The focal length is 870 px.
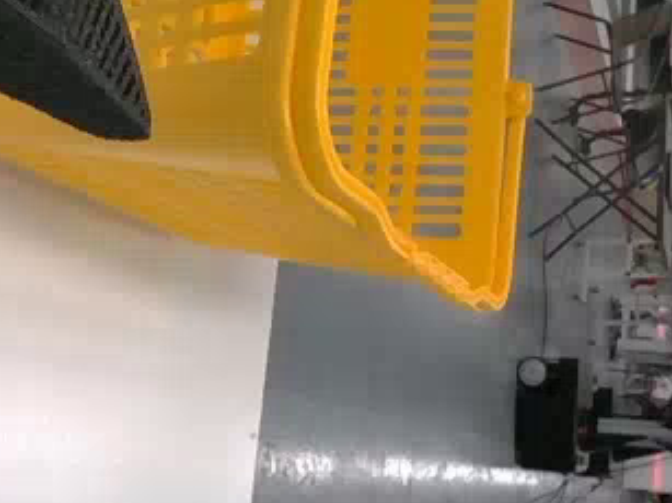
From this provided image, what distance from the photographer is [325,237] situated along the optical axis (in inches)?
14.23

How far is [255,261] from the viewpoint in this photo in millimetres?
605

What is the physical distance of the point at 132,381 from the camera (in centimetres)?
48.3

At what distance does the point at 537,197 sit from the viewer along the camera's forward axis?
190.63 inches

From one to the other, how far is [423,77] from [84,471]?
0.286m

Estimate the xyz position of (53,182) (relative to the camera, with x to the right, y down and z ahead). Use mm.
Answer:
(-127, -30, 425)

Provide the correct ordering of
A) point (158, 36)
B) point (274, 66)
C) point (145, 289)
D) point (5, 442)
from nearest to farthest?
point (274, 66) < point (158, 36) < point (5, 442) < point (145, 289)

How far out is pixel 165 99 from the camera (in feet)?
0.981

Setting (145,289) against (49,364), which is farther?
(145,289)

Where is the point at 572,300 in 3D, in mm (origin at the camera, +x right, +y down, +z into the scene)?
(1650, 343, 5878)

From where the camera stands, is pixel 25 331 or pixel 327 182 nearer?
pixel 327 182

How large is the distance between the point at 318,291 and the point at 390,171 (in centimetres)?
184.9

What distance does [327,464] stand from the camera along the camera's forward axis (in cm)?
237.2

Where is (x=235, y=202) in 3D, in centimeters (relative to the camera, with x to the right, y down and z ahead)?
(-3.8, -1.9, 35.2)

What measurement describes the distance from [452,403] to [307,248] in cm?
309.9

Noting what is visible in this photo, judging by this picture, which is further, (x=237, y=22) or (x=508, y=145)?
(x=508, y=145)

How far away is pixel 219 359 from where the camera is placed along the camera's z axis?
566 mm

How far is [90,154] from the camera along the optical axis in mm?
334

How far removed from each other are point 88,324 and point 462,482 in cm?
329.2

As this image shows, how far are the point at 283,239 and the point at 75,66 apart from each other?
0.243 meters

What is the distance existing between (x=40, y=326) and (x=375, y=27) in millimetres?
260

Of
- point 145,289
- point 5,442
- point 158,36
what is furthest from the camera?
point 145,289

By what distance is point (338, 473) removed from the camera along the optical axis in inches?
95.70
